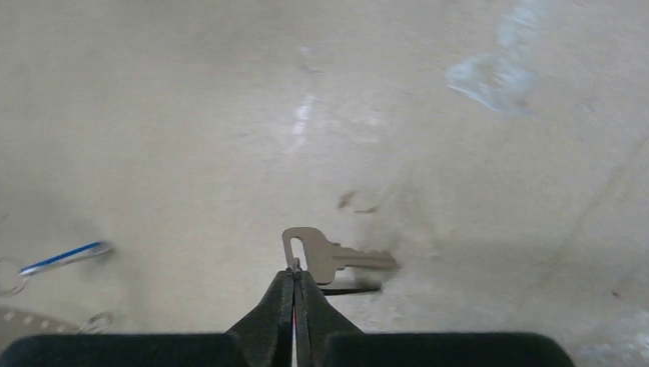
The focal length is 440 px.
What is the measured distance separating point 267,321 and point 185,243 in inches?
6.53

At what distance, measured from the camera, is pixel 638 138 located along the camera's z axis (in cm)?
14.7

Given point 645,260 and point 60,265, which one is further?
point 60,265

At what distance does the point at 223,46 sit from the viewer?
0.214m

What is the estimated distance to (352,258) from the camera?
0.636 feet

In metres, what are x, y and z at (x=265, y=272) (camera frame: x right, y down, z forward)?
(-0.030, 0.046, 0.221)

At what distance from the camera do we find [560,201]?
15.9 cm

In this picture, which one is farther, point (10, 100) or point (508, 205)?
point (10, 100)

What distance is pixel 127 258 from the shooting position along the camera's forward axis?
26.8cm

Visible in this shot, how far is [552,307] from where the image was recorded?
0.165 metres

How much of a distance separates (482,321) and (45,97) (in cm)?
29.7

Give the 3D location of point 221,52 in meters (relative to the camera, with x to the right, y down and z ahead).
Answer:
(-0.051, -0.065, 0.215)

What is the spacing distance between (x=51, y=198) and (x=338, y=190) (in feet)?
0.732

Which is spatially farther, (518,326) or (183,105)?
(183,105)

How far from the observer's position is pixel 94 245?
0.906ft

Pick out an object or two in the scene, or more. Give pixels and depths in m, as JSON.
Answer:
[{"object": "blue-tagged key", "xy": [62, 257], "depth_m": 0.294}, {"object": "silver key", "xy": [332, 257], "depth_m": 0.194}]

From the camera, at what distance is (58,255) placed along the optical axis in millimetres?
298

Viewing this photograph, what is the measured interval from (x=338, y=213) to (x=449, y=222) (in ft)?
0.161
